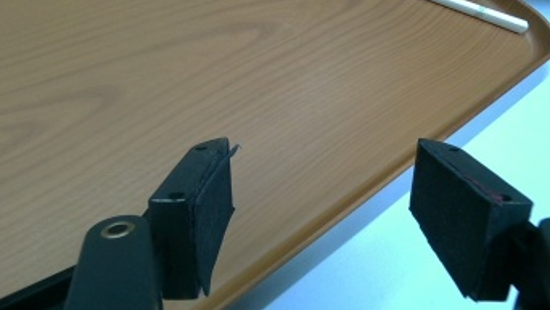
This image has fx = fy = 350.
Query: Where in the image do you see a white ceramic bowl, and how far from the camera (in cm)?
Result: not visible
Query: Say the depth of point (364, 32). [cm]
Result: approximately 22.7 centimeters
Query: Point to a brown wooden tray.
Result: (148, 60)
